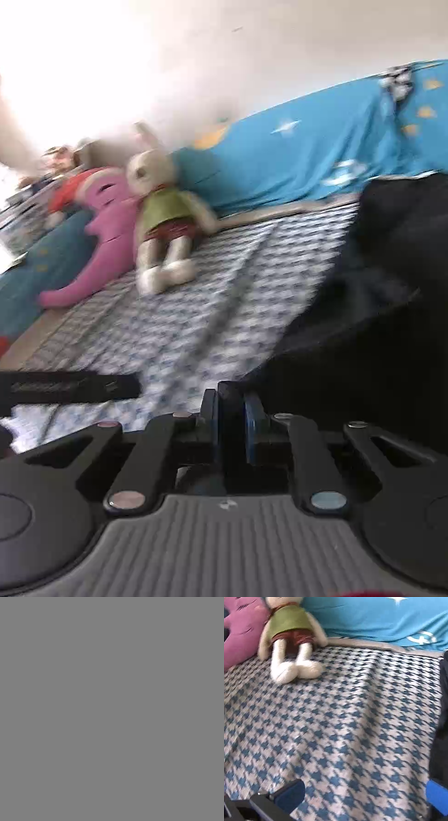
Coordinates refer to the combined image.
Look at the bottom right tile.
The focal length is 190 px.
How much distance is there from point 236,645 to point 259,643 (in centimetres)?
6.5

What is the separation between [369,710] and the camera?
30.1cm

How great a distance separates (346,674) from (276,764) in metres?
0.229

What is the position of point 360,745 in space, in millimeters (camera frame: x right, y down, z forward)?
(32, 48, 255)

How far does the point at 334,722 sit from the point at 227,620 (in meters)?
0.439

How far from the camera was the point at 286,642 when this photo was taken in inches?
16.32

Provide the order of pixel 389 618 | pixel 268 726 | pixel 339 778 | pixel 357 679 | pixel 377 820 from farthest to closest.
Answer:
pixel 389 618
pixel 357 679
pixel 268 726
pixel 339 778
pixel 377 820

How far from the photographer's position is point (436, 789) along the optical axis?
103mm

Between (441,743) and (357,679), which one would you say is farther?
(357,679)

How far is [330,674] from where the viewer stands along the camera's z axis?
15.58 inches

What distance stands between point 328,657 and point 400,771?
1.043ft

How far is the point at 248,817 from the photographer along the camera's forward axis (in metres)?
0.080

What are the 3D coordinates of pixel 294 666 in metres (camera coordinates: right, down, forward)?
(-0.081, -0.081, 0.362)

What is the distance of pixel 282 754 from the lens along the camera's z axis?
0.258 metres

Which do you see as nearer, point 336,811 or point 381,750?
point 336,811

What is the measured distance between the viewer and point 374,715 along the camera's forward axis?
30.0 centimetres

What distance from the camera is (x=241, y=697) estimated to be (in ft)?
1.156

